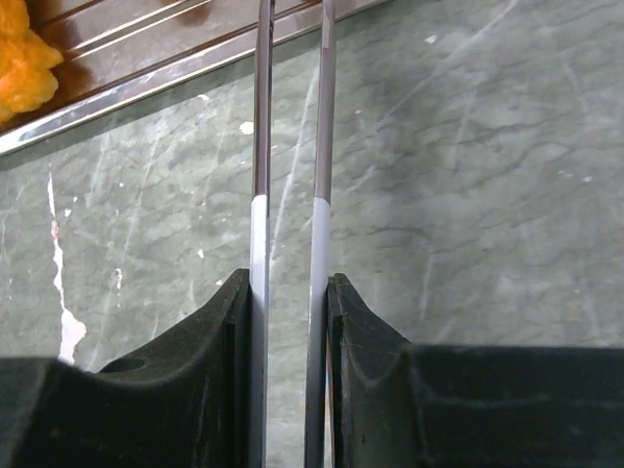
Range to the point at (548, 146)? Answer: 20.3cm
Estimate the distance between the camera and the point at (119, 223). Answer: 24.0cm
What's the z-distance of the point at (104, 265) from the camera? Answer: 24.2cm
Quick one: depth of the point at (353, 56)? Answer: 22.0cm
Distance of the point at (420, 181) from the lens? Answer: 21.3cm
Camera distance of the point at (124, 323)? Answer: 23.9cm
